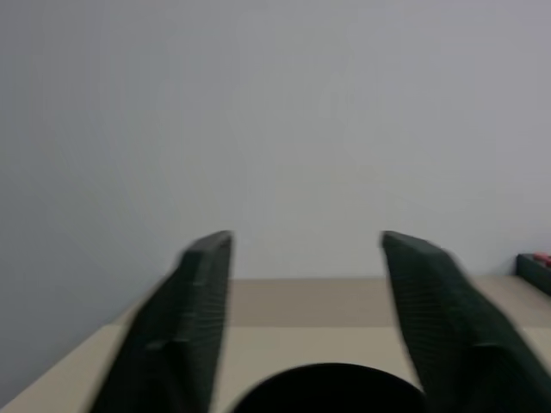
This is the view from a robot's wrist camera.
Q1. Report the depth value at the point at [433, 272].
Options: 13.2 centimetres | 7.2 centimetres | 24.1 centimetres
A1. 7.2 centimetres

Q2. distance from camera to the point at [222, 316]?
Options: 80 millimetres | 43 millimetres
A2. 80 millimetres

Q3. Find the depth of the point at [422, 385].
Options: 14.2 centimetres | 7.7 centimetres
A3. 7.7 centimetres

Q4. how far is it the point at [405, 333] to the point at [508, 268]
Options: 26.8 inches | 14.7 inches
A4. 26.8 inches

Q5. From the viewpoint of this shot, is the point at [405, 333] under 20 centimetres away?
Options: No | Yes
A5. Yes

